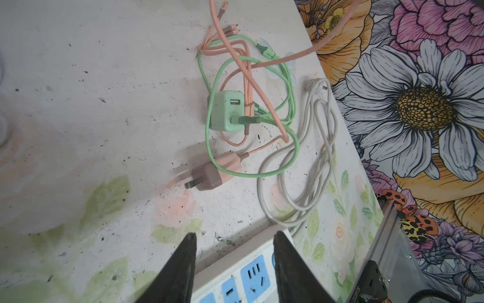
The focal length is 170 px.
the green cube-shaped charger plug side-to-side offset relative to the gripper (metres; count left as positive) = 0.008
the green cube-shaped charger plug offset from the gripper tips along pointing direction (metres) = 0.135
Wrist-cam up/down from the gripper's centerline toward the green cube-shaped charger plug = up
